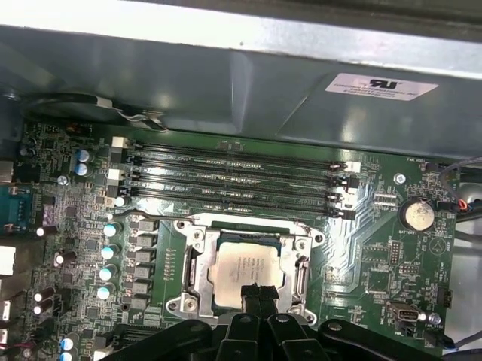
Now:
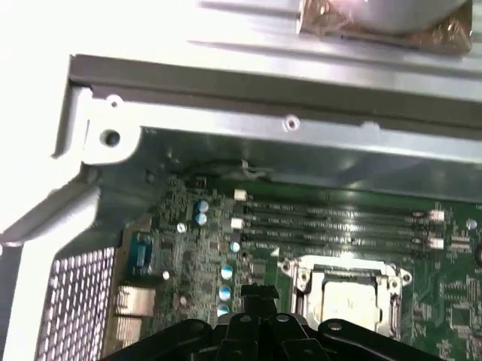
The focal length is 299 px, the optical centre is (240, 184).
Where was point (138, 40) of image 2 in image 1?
out of view
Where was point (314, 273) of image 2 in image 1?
[209, 232]
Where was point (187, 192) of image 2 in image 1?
[71, 141]
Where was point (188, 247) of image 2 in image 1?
[72, 202]
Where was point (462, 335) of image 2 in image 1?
[377, 301]
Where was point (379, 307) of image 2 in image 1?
[283, 270]
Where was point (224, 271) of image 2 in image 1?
[106, 227]
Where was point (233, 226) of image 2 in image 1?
[111, 177]
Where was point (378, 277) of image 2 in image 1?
[282, 238]
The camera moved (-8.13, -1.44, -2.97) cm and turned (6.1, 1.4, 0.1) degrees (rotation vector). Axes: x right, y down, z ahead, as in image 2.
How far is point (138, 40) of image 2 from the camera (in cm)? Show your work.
In image 1: out of view, so can't triangulate
Estimated depth: about 26.0 cm
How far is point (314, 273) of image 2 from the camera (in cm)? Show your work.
In image 1: (209, 232)
Lens distortion: small
Without the rotation = (209, 232) rotated by (-6.1, -1.4, -0.1) degrees = (201, 266)
Shift in x = 201 - 314 = -113 px
Pixels from centre = 201 - 240 = -39 px
Depth = (focal length * move right - pixels from centre * move ahead) / shift = (299 * (-8.13) - (-39) * (-2.97)) / (-113) = (-2430.87 - 115.83) / (-113) = -2546.7 / (-113) = 22.5 cm
